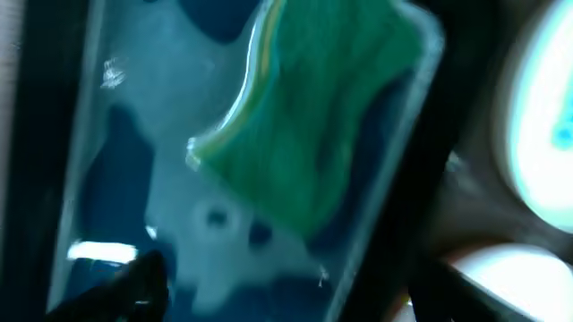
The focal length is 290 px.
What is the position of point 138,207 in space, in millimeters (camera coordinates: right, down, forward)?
(-76, 24, 148)

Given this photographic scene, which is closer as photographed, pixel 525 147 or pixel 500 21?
pixel 500 21

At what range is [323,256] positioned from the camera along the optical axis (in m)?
0.180

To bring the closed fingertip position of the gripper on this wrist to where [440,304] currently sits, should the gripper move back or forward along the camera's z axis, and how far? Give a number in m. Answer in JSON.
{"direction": "back", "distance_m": 0.022}

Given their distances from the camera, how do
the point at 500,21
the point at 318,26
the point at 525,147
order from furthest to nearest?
the point at 525,147 → the point at 500,21 → the point at 318,26

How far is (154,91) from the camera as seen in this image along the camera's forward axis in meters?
0.136

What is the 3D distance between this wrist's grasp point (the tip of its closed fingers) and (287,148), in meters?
0.060

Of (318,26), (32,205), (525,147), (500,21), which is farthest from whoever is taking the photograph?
(525,147)

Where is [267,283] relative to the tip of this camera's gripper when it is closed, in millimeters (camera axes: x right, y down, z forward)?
(-11, 41, 82)

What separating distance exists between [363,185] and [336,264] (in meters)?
0.054

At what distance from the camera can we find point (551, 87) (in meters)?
0.176

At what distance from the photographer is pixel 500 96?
0.583ft

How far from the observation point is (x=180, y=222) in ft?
0.509

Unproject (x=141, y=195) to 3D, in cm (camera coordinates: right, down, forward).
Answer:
(-7.4, 1.7, 14.7)

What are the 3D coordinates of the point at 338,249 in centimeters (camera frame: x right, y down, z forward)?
(3.2, 5.5, 18.1)

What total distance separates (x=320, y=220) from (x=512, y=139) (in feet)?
0.436

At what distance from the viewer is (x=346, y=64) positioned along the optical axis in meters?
0.125

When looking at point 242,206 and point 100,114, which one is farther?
point 242,206

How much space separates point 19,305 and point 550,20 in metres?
0.331

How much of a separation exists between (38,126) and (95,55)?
1.63 inches

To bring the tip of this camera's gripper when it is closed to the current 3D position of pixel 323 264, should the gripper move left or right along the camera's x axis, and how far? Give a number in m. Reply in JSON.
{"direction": "right", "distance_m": 0.024}

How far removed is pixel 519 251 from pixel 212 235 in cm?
21.0

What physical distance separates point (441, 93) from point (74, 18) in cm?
18.6

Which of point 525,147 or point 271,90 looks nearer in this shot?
point 271,90

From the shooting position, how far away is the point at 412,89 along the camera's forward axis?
163mm

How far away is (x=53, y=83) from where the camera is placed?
12.6 cm

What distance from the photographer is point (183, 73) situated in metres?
0.136
